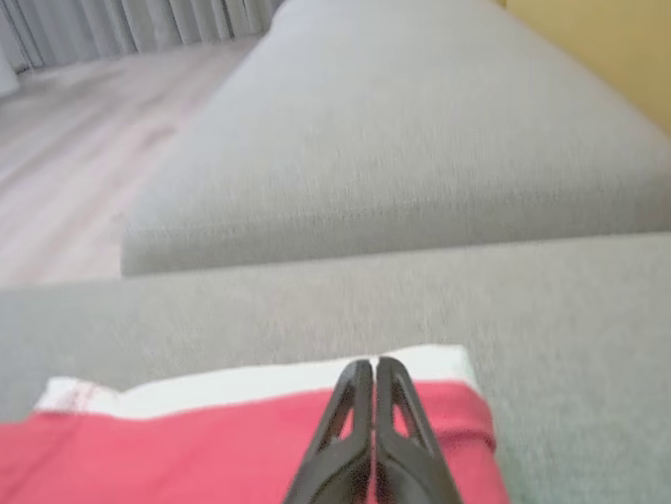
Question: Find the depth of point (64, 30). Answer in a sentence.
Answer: I'd estimate 3.51m.

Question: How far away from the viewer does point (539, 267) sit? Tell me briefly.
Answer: Maybe 0.26m.

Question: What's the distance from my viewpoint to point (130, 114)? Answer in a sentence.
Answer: Its depth is about 2.23m.

